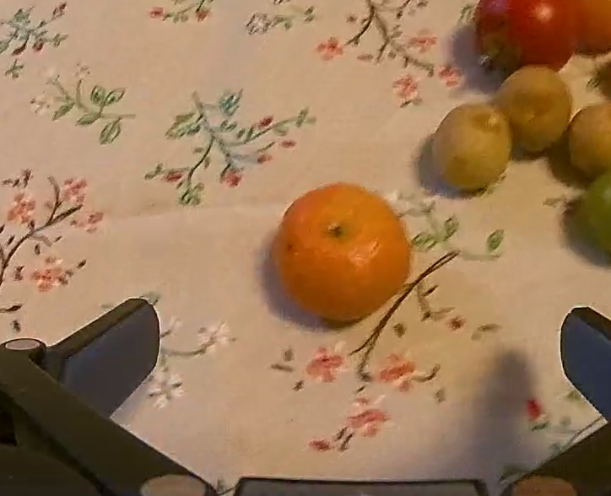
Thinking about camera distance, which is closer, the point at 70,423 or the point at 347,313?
the point at 70,423

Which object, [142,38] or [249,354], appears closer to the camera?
[249,354]

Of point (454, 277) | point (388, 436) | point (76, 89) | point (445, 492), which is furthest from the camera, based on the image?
point (76, 89)

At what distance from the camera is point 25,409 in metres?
0.079

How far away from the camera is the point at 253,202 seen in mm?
195

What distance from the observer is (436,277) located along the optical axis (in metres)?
0.182

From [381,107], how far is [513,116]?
0.046 metres

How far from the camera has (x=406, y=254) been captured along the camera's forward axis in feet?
0.547

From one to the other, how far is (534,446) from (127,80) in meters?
0.183

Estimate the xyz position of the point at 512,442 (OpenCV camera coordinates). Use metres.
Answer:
(0.054, 0.053, 0.157)

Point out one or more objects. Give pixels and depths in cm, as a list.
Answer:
- red tomato [525,20]: 19.1 cm
- lone mandarin [343,249]: 15.8 cm
- floral tablecloth [109,60]: 22.5 cm

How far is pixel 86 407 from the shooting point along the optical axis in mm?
83

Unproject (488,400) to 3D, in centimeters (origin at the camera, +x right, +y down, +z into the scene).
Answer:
(4.9, 4.2, 16.3)

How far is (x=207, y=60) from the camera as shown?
8.79 inches

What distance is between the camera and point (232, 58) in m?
0.222

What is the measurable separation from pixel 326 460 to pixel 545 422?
0.060m

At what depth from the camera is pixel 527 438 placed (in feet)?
0.516

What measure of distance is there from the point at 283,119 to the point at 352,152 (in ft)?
0.087
